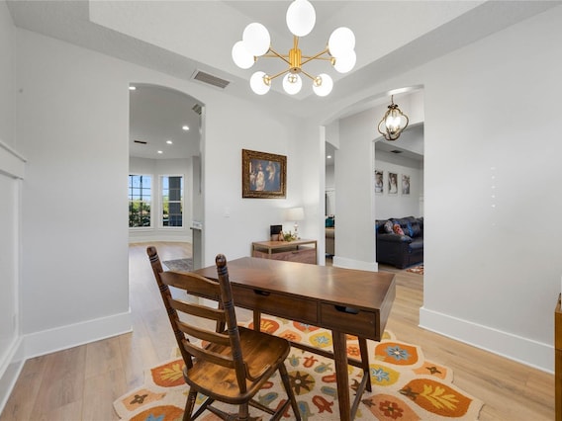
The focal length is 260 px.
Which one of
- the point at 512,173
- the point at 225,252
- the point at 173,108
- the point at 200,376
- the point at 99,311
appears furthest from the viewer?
the point at 173,108

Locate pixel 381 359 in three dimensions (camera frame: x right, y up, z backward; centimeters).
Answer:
(81, -119, -203)

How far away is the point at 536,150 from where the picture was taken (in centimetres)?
192

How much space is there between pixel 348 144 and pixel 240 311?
12.9 ft

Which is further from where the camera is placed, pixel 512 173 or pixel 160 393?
pixel 512 173

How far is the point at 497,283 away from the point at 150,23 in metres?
3.79

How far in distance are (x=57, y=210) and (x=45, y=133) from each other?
0.66m

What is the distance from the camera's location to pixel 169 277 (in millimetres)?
1085

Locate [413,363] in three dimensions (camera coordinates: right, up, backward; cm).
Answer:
(104, -119, -197)

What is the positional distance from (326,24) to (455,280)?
3.06 metres

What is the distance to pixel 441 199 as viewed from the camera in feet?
8.22

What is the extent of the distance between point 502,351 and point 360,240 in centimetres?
312

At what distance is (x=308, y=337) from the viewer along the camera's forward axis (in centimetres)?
242

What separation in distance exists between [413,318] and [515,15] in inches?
113

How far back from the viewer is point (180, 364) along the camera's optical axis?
6.62ft

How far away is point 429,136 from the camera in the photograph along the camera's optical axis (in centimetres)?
259

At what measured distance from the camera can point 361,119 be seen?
5060 millimetres

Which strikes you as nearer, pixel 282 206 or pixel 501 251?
pixel 501 251

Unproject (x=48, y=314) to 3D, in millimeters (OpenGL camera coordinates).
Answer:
(-1973, -893, -2306)

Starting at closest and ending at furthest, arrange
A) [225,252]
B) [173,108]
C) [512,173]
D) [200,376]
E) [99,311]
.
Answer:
[200,376] → [512,173] → [99,311] → [225,252] → [173,108]

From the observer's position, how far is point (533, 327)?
1.93 metres

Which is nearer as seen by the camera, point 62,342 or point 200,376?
point 200,376

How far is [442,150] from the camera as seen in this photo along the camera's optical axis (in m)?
2.50
